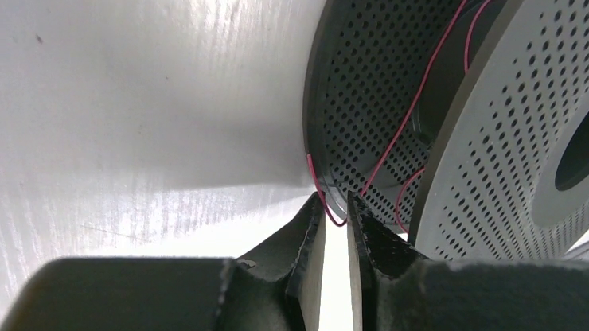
> What lateral offset do the fingertips have to make up to be aligned with the dark grey two-flanged spool at pixel [584, 25]? (Unit: cm)
7.0 to the right
> Camera-to-dark grey two-flanged spool at pixel [584, 25] range? (Unit: cm)
9.2
